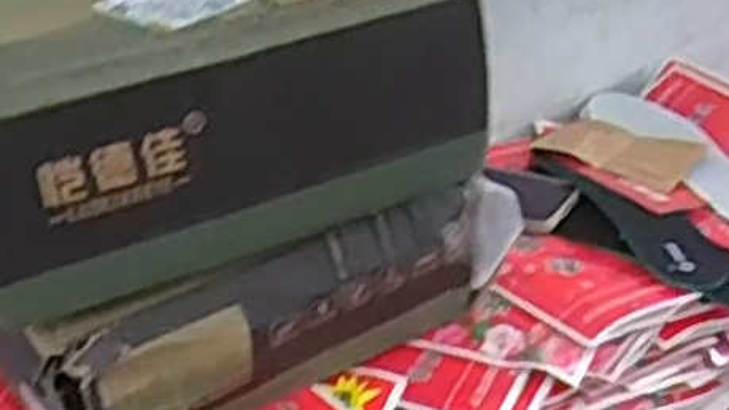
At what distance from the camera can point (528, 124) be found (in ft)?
3.84

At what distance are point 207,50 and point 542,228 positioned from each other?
392 millimetres

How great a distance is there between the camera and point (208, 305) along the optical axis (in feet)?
2.40

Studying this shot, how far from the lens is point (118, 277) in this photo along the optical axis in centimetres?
69.9

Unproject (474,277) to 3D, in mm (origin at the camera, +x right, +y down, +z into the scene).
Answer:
(77, 51, 849)

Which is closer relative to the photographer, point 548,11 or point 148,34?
point 148,34

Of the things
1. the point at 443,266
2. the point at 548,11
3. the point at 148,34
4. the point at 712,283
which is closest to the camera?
the point at 148,34

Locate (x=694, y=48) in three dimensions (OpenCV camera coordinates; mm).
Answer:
(368, -174, 1330)

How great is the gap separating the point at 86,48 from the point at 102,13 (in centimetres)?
5.5

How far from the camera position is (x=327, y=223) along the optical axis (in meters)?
0.76

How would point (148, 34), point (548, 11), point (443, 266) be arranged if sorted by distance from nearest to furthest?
point (148, 34)
point (443, 266)
point (548, 11)

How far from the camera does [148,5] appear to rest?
74.3cm

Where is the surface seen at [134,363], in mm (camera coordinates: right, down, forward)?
(-132, 90, 706)

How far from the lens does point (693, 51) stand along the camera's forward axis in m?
1.34

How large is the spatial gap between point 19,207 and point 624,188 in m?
0.56

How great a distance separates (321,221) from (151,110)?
14.6 cm

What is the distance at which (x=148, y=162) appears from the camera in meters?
0.67

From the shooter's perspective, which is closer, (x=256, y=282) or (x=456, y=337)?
(x=256, y=282)

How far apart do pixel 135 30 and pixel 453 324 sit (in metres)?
0.32

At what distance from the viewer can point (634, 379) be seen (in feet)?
2.90

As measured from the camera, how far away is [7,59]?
2.235 ft

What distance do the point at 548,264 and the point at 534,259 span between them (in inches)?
0.58

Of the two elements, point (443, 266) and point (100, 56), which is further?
point (443, 266)
